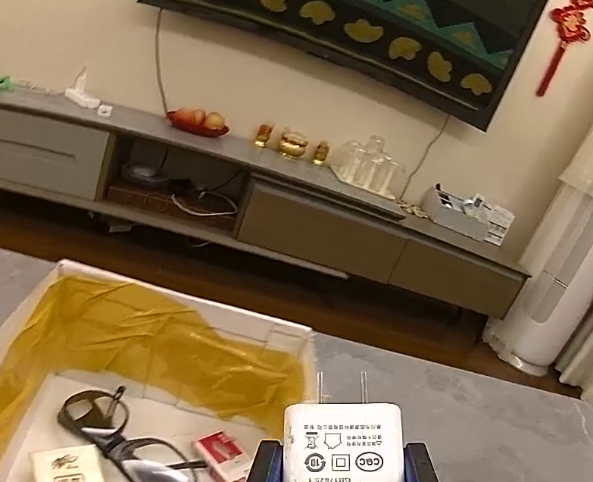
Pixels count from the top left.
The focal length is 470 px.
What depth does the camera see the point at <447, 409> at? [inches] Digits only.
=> 22.2
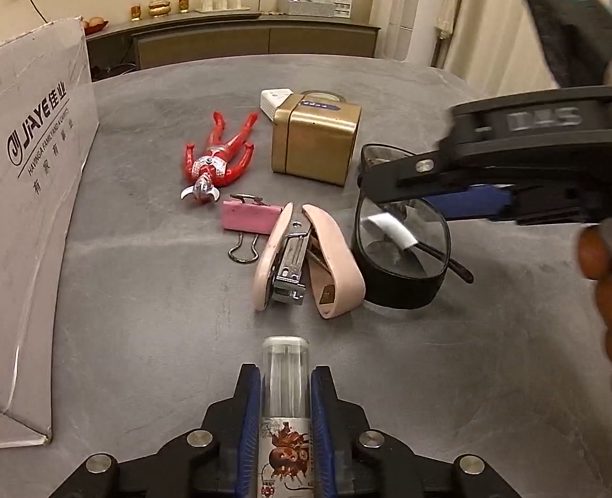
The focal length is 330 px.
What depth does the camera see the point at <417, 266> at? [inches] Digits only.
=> 6.2
